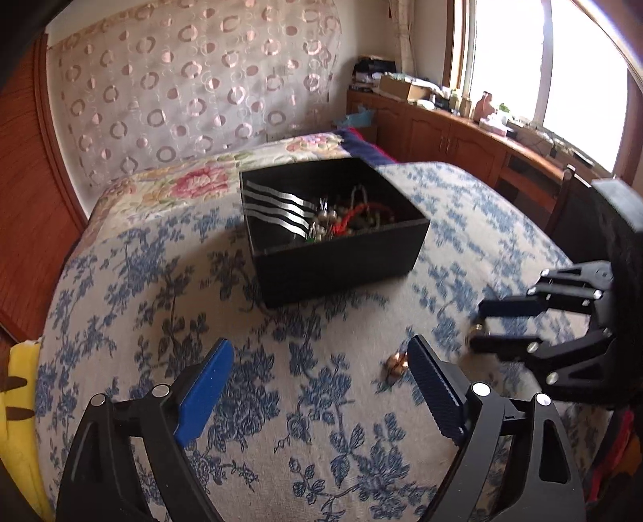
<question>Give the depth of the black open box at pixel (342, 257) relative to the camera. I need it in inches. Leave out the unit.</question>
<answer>6.4</answer>
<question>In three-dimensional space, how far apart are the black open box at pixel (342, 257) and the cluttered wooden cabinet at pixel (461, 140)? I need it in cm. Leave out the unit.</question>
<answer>142.3</answer>
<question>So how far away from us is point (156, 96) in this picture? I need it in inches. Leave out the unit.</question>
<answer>44.9</answer>
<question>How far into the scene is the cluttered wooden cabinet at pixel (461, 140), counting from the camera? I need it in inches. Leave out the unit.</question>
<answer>42.8</answer>
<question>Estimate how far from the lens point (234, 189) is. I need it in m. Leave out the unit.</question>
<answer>0.877</answer>
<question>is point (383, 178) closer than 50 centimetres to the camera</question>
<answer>yes</answer>
